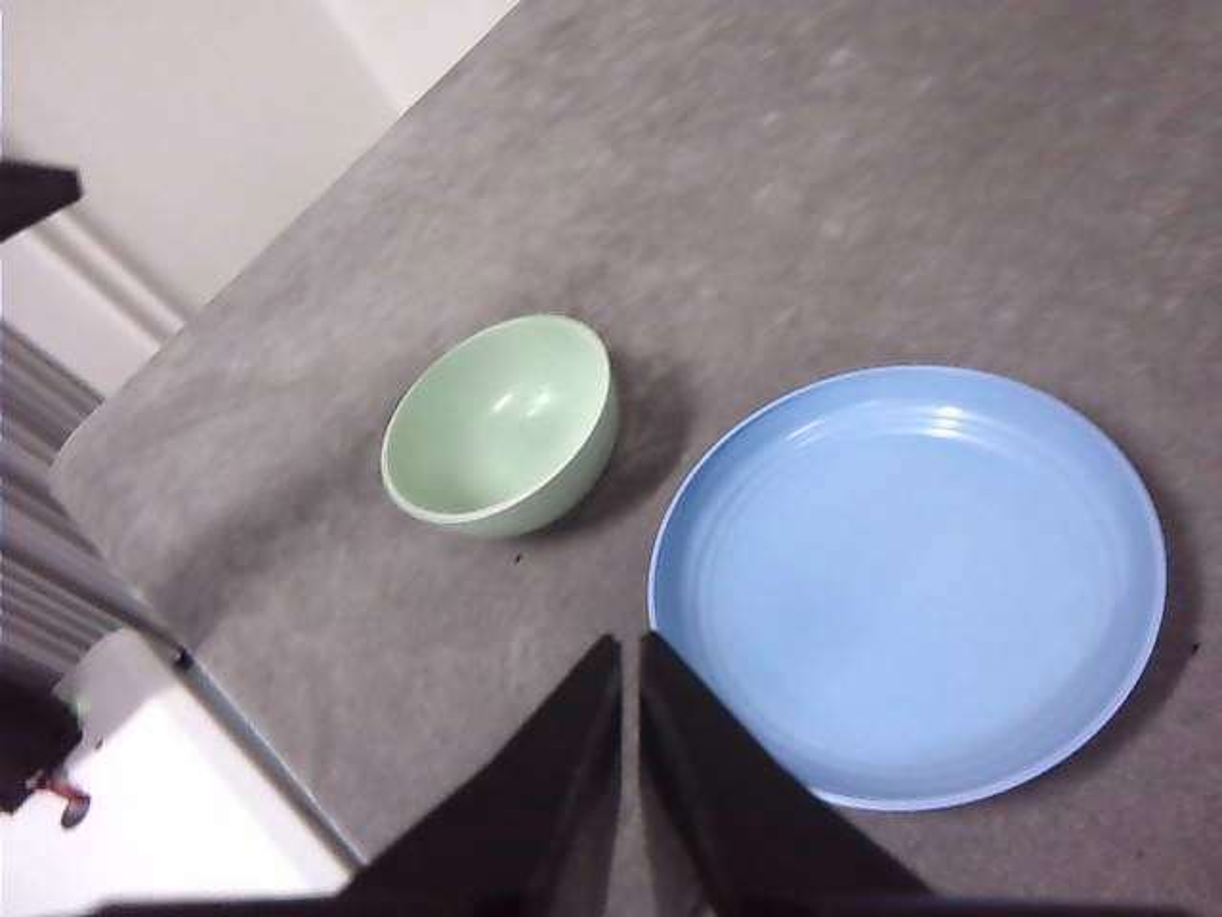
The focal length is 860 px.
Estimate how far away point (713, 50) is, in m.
0.688
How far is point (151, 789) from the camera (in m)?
0.467
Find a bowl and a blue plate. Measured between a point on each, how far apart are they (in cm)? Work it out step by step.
Bowl: pixel (499, 438), depth ≈ 51.6 cm
Blue plate: pixel (909, 564), depth ≈ 36.7 cm
Offset in the image plane ≈ 20.5 cm
Depth offset = 51.6 - 36.7 = 14.9 cm
Straight-line distance = sqrt(offset in the image plane^2 + depth offset^2) = sqrt(20.5^2 + 14.9^2) = 25.3 cm
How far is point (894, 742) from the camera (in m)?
0.329
